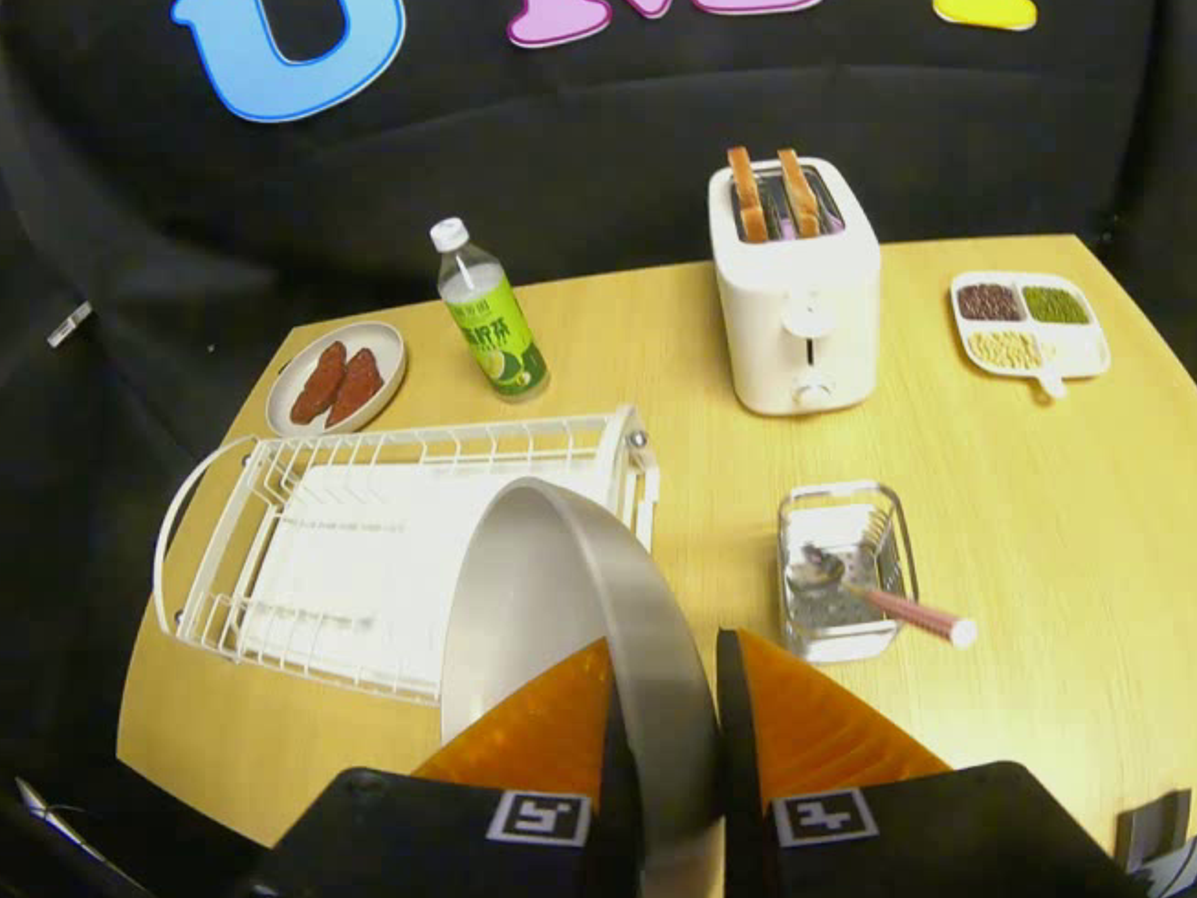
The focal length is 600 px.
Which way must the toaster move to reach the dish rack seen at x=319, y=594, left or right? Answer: left
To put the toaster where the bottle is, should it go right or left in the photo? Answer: left
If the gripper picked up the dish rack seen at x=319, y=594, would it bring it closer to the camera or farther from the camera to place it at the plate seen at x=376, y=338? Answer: farther
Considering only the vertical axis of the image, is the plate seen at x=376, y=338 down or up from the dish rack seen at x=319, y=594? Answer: up
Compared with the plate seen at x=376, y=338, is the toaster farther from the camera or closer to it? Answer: closer
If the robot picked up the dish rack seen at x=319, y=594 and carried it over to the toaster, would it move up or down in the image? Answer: up
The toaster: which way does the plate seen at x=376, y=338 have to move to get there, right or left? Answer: right
